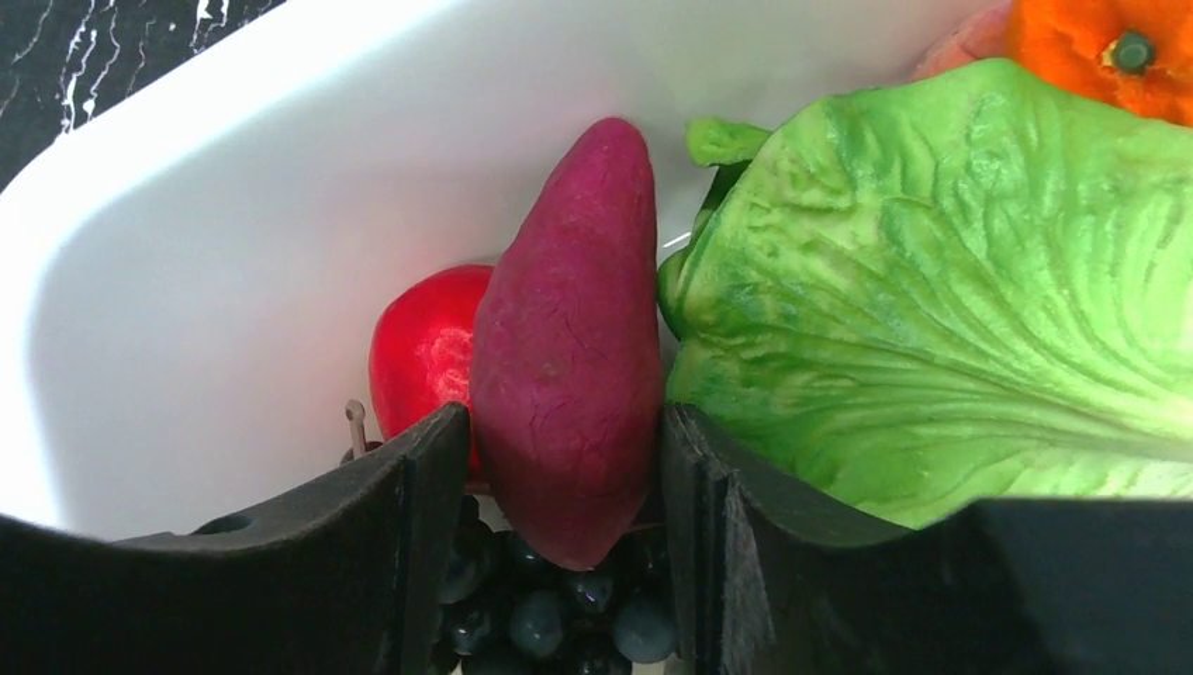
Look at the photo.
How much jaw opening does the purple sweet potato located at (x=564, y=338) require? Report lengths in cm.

4.1

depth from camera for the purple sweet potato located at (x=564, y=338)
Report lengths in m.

0.128

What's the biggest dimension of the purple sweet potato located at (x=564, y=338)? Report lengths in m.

0.098

